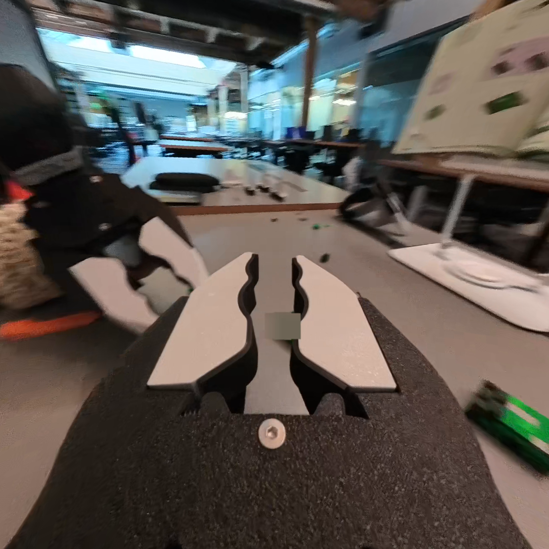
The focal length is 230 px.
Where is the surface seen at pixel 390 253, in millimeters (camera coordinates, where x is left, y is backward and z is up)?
(-213, -425, 39)

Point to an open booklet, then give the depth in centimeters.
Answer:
(476, 88), 31.3 centimeters

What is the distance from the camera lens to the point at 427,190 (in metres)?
2.195

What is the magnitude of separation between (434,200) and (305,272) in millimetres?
2778

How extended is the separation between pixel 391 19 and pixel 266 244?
238.72 inches

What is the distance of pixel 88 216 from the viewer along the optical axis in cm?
17.5

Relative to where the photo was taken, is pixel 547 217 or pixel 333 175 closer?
pixel 547 217

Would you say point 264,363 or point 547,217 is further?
point 547,217

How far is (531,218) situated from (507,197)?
73.5cm

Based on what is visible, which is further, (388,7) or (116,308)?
(388,7)

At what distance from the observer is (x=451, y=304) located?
11.97 inches

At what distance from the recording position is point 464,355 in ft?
0.759

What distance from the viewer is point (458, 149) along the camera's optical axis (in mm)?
321

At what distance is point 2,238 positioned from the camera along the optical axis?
0.195 metres

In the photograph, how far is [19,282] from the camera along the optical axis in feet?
0.680

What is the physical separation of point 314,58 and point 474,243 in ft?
14.758

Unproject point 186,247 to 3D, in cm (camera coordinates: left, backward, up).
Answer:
(7.5, -19.5, 2.3)

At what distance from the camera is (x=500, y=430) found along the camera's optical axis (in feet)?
0.529
